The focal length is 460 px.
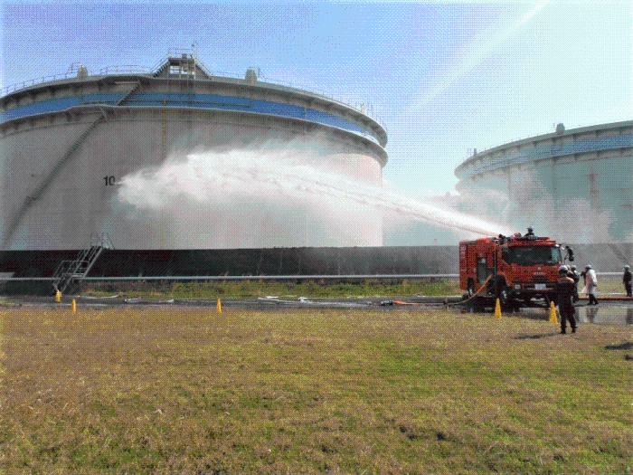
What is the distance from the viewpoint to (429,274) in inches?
968

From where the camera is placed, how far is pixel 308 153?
28953mm

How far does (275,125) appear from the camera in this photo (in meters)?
29.4

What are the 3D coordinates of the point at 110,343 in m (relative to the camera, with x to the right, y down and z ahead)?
(-4.08, 2.10, 9.10)

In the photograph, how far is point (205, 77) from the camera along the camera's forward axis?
30.7m

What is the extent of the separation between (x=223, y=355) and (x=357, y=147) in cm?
2618

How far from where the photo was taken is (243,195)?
1061 inches

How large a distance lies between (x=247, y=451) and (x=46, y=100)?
3308cm

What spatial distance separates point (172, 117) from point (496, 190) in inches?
1096

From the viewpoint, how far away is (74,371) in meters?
6.77

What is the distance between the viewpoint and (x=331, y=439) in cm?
417

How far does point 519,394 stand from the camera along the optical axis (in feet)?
18.0

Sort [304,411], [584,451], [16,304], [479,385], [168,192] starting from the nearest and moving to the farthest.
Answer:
[584,451] → [304,411] → [479,385] → [16,304] → [168,192]

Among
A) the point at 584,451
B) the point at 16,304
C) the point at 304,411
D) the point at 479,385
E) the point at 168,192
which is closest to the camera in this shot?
the point at 584,451

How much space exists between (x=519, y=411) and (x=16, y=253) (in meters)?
28.6

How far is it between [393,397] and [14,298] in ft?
76.7

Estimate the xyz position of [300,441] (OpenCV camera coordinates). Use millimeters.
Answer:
(-144, 1848, 4172)

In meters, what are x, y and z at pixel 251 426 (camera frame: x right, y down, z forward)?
(-0.64, 1.86, 4.52)

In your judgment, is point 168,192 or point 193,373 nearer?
point 193,373

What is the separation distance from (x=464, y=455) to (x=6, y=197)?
3374cm

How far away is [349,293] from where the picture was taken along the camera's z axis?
22391 mm

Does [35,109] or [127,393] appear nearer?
[127,393]

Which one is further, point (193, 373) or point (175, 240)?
point (175, 240)
